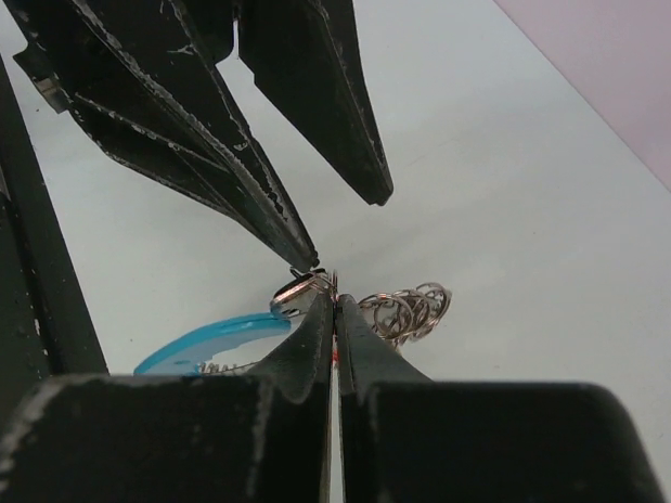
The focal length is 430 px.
What's the depth to the spot at 372,313?
[A] 31.5 cm
[B] 15.7 cm
[C] 11.1 cm
[D] 22.3 cm

[B] 15.7 cm

32 cm: is the spot at 618,119 farther than that from the camera?
[A] No
[B] Yes

[B] Yes

Out of the spot at 75,183 and the spot at 573,114, which one is the farther away?
[A] the spot at 75,183
[B] the spot at 573,114

[B] the spot at 573,114

What's the camera's distance to the spot at 299,469?
[A] 5.6 cm
[B] 8.2 cm
[C] 3.8 cm
[D] 2.6 cm

[A] 5.6 cm

